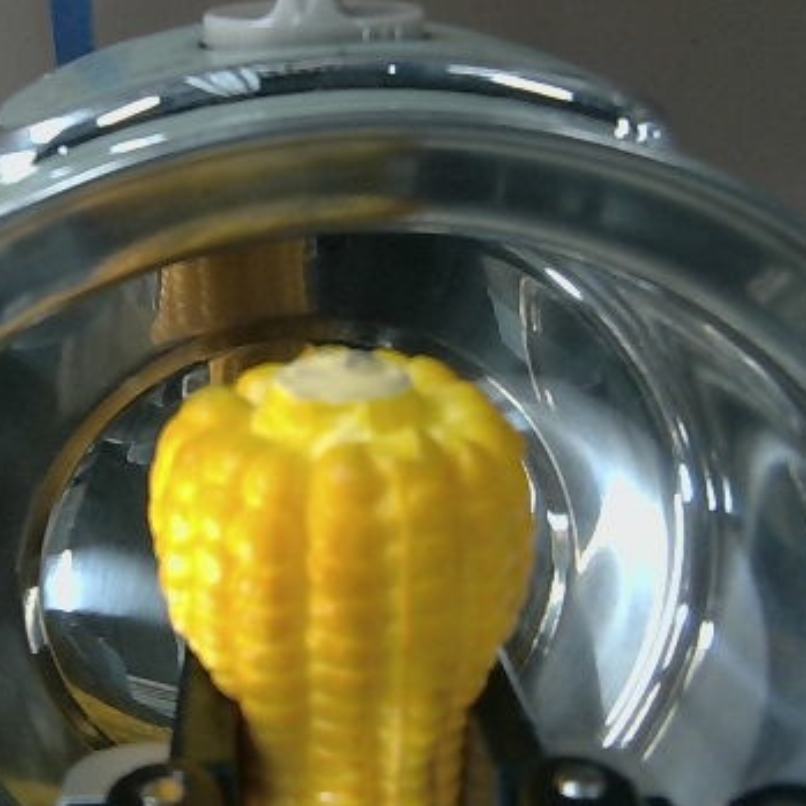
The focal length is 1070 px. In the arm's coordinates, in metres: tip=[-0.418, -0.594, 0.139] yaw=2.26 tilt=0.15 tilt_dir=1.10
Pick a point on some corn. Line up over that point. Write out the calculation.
Corn: pixel (342, 523)
Spot straight below the gripper: (336, 696)
Offset right in the picture ≈ -0.002 m
Offset up in the picture ≈ 0.040 m
Picture right, in the arm's axes = (cos(yaw), sin(yaw)) = (cos(2.26), sin(2.26)) = (-0.636, 0.772)
Picture up, in the arm's axes = (-sin(yaw), cos(yaw)) = (-0.772, -0.636)
Move = offset right × picture right + offset up × picture up = -0.002 × (-0.636, 0.772) + 0.040 × (-0.772, -0.636) = (-0.030, -0.027) m
Goal = tip + move = (-0.418, -0.594) + (-0.030, -0.027) = (-0.448, -0.621) m
Distance to move = √((-0.030)² + (-0.027)²) = 0.040 m
Lined up before moving (within 0.02 m)? 0.040 ≥ 0.02, so no
